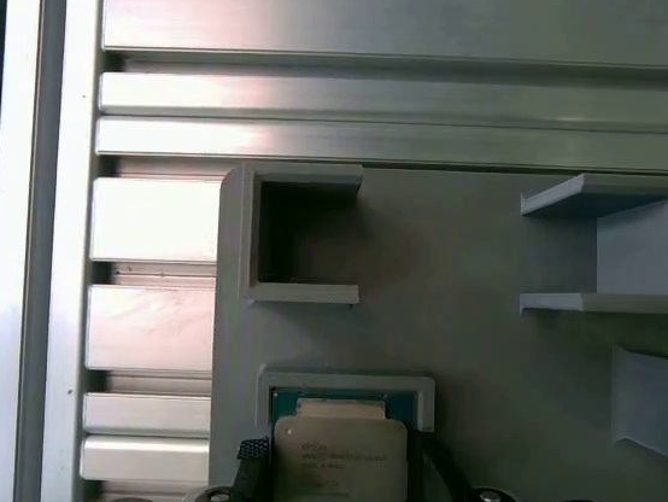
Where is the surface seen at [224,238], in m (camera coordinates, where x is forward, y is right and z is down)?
(0.169, -0.039, -0.004)

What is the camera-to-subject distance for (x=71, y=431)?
0.550ft

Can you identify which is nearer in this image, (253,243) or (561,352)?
(253,243)

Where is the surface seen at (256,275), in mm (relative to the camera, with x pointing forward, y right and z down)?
(131, -21, 7)

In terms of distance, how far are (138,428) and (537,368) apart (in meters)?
0.14

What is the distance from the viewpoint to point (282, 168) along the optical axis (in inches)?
5.31

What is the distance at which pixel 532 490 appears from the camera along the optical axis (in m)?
0.17

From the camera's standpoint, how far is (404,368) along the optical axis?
0.547ft

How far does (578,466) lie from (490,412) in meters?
0.04

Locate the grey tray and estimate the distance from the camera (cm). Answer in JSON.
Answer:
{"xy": [474, 290], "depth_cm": 17.0}

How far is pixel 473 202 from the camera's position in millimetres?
173

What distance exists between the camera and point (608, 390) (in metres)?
0.17

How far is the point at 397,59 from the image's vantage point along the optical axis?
0.18m

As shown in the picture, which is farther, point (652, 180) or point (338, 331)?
point (338, 331)

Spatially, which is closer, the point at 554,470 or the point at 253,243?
the point at 253,243

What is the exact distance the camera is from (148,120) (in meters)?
0.18

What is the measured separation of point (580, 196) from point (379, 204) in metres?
0.06

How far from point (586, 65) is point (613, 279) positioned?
8.2cm
